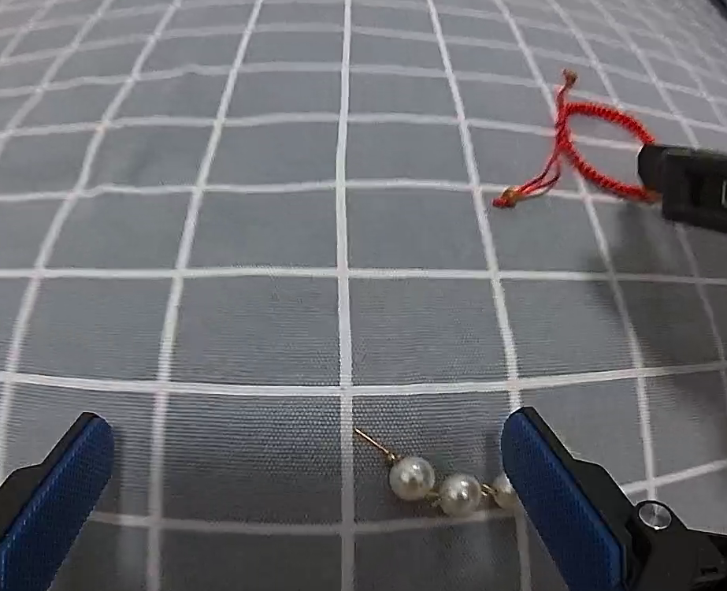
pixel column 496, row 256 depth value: 15.7 cm.
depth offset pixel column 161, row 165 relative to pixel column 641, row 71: -8.8 cm.
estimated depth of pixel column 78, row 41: 20.2 cm.
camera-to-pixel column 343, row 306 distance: 14.0 cm.
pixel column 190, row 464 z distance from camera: 11.3 cm.
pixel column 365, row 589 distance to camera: 10.6 cm.
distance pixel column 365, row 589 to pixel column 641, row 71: 31.2 cm.
